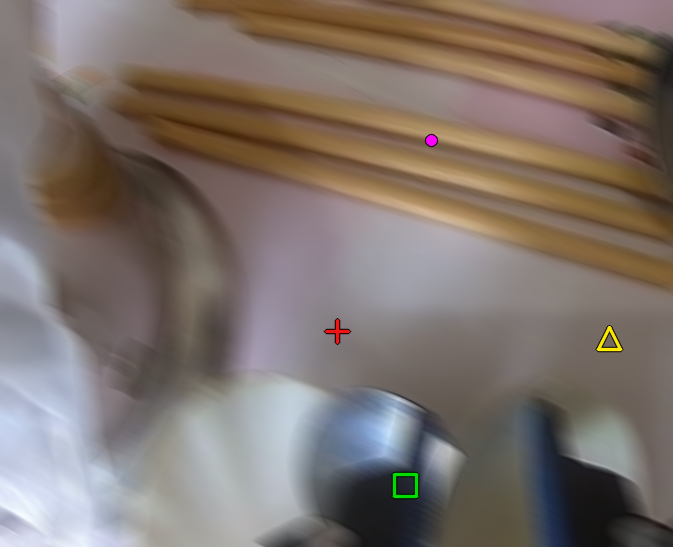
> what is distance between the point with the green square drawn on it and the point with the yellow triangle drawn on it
0.079 m
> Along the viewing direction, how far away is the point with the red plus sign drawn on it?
0.157 m
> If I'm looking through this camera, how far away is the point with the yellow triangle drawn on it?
0.143 m
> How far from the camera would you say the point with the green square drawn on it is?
0.092 m
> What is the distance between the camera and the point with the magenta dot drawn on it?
0.169 m
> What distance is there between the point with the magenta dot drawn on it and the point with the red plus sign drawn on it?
0.060 m
